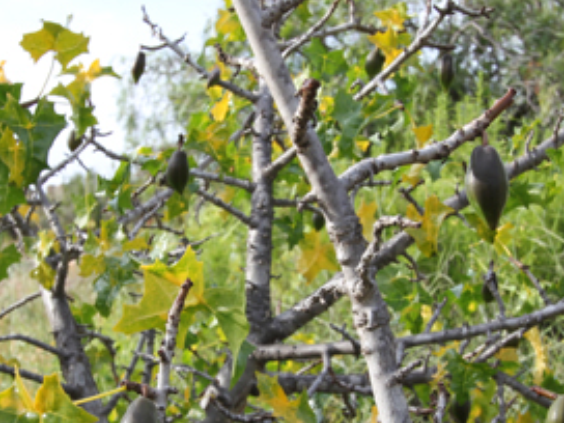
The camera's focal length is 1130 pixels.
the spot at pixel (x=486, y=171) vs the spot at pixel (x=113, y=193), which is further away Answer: spot at pixel (x=113, y=193)
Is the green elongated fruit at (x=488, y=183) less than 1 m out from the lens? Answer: yes
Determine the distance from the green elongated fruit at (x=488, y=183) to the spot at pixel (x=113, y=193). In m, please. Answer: 0.453
